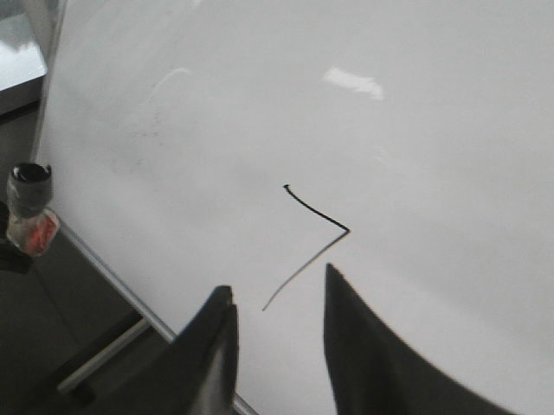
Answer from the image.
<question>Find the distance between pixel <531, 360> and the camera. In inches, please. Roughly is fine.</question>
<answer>Roughly 12 in</answer>
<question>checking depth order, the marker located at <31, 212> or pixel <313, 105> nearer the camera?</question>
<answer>The marker located at <31, 212></answer>
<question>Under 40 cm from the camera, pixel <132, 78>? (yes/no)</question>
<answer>No</answer>
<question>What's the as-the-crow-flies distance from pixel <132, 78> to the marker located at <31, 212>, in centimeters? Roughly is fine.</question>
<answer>Roughly 43 cm</answer>
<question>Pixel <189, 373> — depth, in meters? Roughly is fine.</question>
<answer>Roughly 0.07 m</answer>
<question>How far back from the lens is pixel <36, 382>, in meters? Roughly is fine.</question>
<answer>Roughly 1.16 m</answer>
